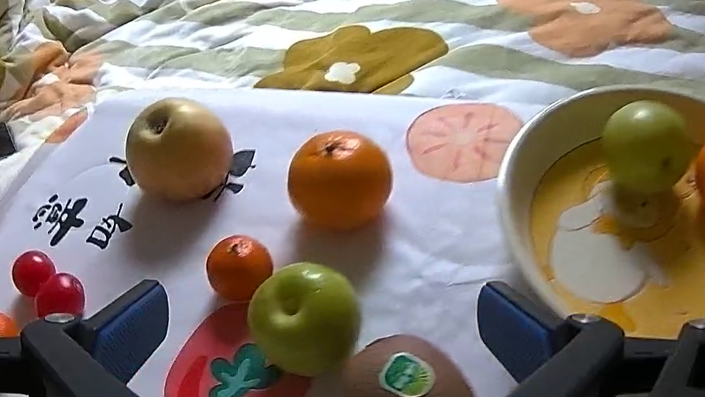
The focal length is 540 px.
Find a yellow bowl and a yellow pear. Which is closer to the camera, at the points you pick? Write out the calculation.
Yellow bowl: pixel (523, 178), depth ≈ 28.9 cm
Yellow pear: pixel (178, 147), depth ≈ 33.4 cm
Compare the depths: 28.9 < 33.4
Closer: yellow bowl
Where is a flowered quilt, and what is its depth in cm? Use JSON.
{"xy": [385, 4], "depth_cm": 88.1}
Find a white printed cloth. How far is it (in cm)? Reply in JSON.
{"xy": [429, 251], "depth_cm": 29.3}
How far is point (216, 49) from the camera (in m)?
0.930
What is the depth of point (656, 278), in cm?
23.8
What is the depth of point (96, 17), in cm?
107.4
